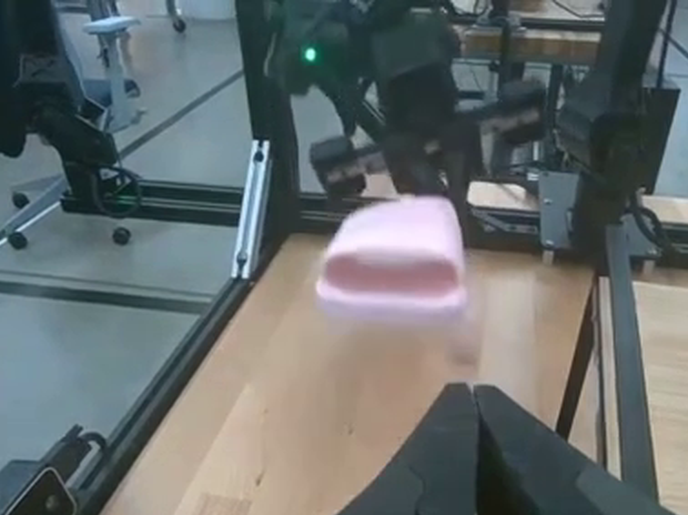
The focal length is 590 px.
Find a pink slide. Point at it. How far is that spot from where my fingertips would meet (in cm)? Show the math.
Where the fingertips would meet: at (470, 426), depth ≈ 10.9 cm
Pink slide: at (392, 262), depth ≈ 37.7 cm
Forward = object depth - fingertip depth = 37.7 - 10.9 = 26.8 cm
Right of the fingertips ≈ -2.4 cm
Down from the fingertips ≈ -5.8 cm
Distance = sqrt(forward^2 + right^2 + down^2) = sqrt(26.8^2 + (-2.4)^2 + (-5.8)^2) = 27.5 cm
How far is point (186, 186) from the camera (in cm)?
74.7
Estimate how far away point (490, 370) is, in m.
0.505
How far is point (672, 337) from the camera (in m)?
0.302
